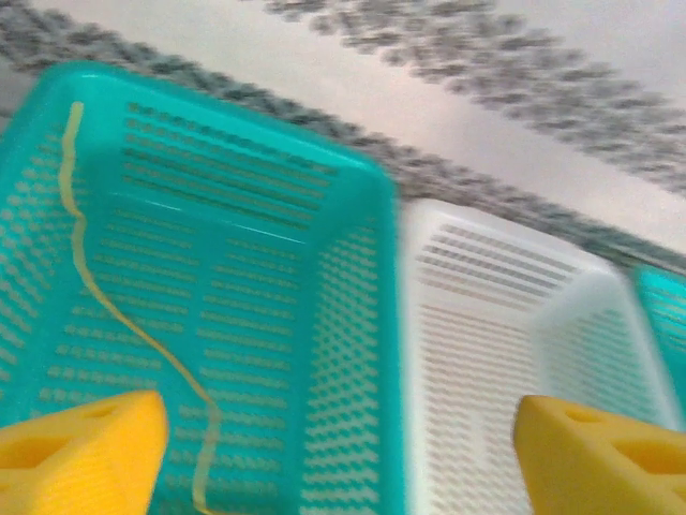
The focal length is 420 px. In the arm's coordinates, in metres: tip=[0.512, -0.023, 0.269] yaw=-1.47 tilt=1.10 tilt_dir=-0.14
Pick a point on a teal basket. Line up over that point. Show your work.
Teal basket: at (239, 238)
Spot straight below the gripper: (182, 496)
Offset right in the picture ≈ 0.007 m
Offset up in the picture ≈ 0.207 m
Picture right, in the arm's axes = (cos(yaw), sin(yaw)) = (cos(-1.47), sin(-1.47)) = (0.101, -0.995)
Picture up, in the arm's axes = (-sin(yaw), cos(yaw)) = (0.995, 0.101)
Move = offset right × picture right + offset up × picture up = 0.007 × (0.101, -0.995) + 0.207 × (0.995, 0.101) = (0.207, 0.014) m
New position = tip + move = (0.512, -0.023) + (0.207, 0.014) = (0.719, -0.009) m
Length of the move = √(0.207² + 0.014²) = 0.207 m
Lined up before moving (within 0.02 m)? 0.207 ≥ 0.02, so no
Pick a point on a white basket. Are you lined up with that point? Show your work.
White basket: at (516, 313)
Spot straight below the gripper: (182, 496)
Offset right in the picture ≈ 0.319 m
Offset up in the picture ≈ 0.192 m
Picture right, in the arm's axes = (cos(yaw), sin(yaw)) = (cos(-1.47), sin(-1.47)) = (0.101, -0.995)
Picture up, in the arm's axes = (-sin(yaw), cos(yaw)) = (0.995, 0.101)
Move = offset right × picture right + offset up × picture up = 0.319 × (0.101, -0.995) + 0.192 × (0.995, 0.101) = (0.223, -0.298) m
New position = tip + move = (0.512, -0.023) + (0.223, -0.298) = (0.735, -0.321) m
Length of the move = √(0.223² + (-0.298)²) = 0.372 m
Lined up (within 0.02 m)? 0.372 ≥ 0.02, so no
